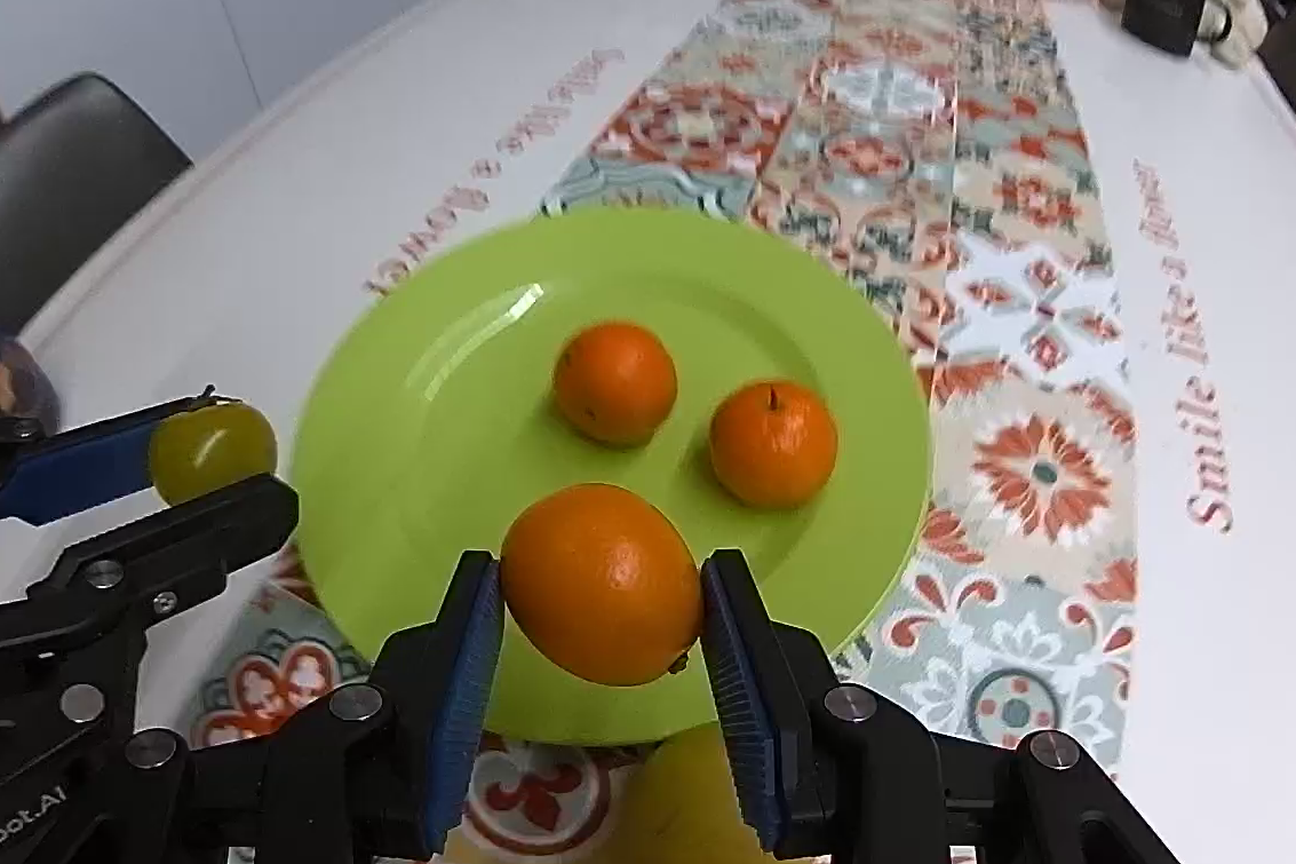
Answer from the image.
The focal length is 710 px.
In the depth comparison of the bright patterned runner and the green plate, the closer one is the green plate.
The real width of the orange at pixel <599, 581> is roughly 3 centimeters.
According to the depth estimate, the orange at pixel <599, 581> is 11 centimeters from the camera.
